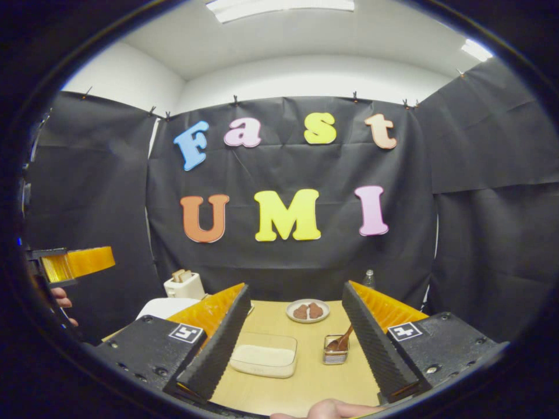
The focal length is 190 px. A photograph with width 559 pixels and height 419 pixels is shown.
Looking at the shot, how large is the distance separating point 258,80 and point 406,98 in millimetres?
1272

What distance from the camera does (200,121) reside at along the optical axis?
1072 mm

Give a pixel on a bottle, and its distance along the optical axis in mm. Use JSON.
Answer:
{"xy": [368, 278], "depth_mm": 704}

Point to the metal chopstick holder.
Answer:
(334, 355)

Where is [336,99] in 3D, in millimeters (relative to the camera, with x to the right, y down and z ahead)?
(387, -900, 1080)

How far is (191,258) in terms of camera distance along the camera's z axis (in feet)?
3.266

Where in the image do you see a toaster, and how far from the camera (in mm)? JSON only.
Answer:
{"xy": [183, 285], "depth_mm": 729}

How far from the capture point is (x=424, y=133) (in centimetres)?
92.9

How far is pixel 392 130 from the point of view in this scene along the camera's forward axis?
101.6 cm

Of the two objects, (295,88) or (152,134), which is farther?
(295,88)

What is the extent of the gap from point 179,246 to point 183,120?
0.966 meters

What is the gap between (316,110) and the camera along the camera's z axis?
107.5 cm

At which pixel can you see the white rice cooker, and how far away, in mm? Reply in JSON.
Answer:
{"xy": [166, 306], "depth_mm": 495}

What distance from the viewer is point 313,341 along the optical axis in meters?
0.501

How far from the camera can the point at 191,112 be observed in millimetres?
1069

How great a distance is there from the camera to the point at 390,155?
987 millimetres

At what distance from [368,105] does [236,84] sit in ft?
3.465

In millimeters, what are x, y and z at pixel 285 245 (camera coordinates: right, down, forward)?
(28, 222, 988)

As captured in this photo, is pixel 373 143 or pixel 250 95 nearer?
pixel 373 143

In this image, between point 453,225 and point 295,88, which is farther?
point 295,88

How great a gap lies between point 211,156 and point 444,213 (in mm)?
1480
